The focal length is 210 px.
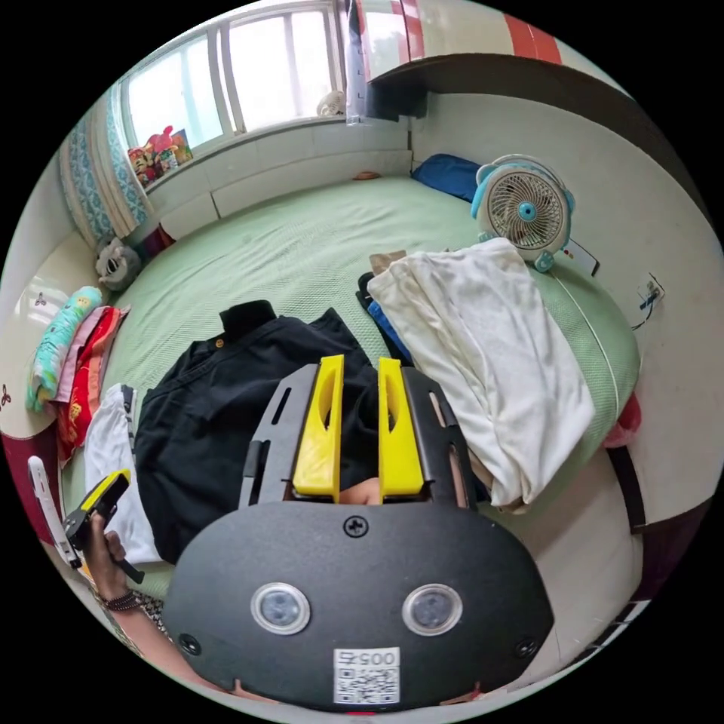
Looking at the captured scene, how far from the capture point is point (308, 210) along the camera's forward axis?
0.828m

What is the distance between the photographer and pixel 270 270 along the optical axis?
0.549 meters

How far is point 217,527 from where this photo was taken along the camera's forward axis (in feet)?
0.133

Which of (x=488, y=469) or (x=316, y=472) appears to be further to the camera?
(x=488, y=469)

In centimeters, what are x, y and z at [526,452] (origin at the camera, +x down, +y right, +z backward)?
(8.1, 15.5, -15.5)

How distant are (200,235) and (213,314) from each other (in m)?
0.988

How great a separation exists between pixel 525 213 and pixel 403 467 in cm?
68.7

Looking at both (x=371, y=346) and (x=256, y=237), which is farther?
(x=256, y=237)

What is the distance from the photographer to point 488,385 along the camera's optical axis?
0.197 metres

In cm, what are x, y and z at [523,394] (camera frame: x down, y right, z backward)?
(2.9, 17.4, -19.0)

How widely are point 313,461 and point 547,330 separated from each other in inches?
14.50

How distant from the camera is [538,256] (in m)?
0.439

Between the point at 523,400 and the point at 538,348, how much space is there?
0.118 metres

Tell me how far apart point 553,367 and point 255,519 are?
1.203ft

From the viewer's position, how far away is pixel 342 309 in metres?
0.428

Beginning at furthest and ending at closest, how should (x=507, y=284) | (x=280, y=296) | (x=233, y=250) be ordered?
(x=233, y=250) → (x=280, y=296) → (x=507, y=284)

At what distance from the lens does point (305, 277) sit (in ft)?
1.635

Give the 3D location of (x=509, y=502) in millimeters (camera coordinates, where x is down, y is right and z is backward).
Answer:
(130, 140, -149)

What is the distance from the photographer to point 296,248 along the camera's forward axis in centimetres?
61.1

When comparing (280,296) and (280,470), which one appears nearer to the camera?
(280,470)

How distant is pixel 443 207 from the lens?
2.423 feet

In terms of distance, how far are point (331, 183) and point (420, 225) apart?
0.982 metres

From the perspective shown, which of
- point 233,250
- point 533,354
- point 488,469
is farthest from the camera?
point 233,250
